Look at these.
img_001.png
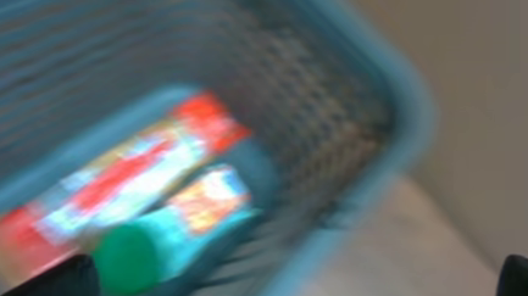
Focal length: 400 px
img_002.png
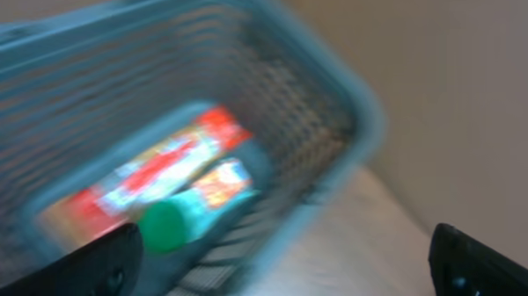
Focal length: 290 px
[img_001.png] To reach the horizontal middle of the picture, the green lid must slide right.
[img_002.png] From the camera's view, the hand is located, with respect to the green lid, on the right.
